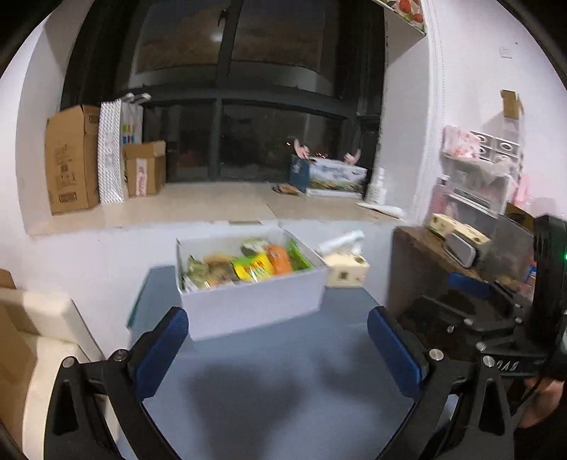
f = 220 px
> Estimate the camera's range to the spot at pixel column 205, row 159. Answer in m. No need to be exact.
0.96
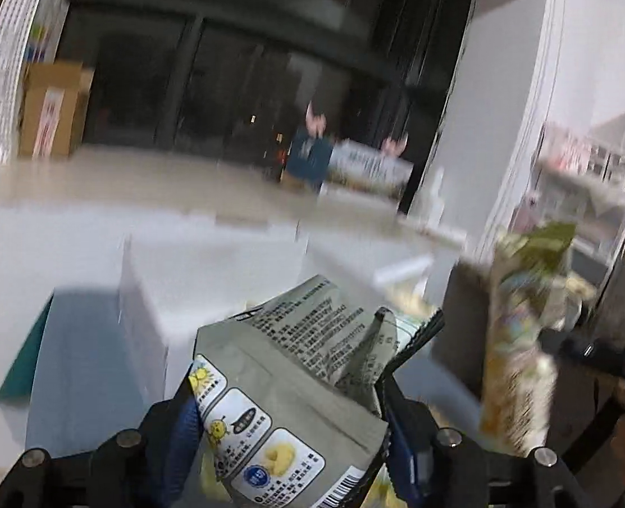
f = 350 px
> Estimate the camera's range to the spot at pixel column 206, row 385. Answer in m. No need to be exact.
0.09
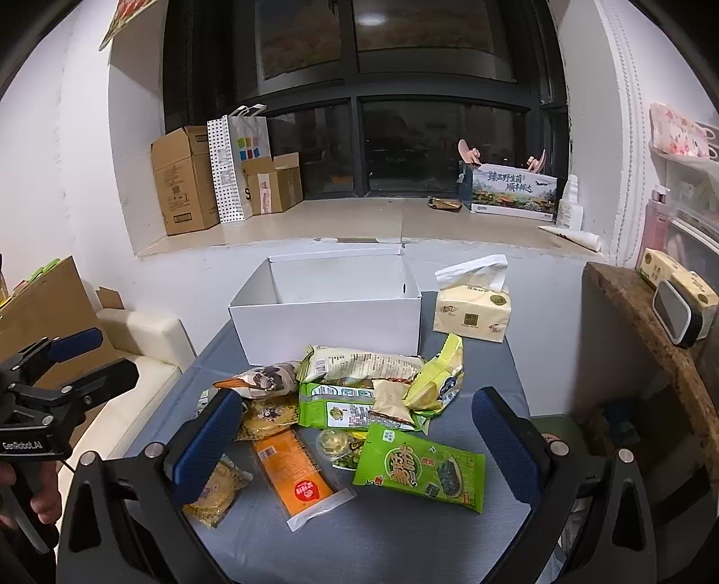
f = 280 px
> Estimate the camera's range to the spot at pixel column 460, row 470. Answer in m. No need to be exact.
0.25
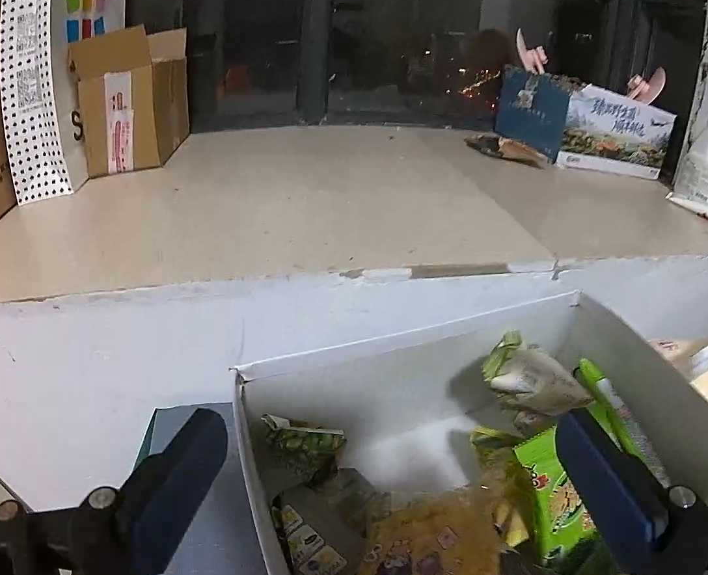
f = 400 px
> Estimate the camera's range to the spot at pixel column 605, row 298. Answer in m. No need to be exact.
0.36
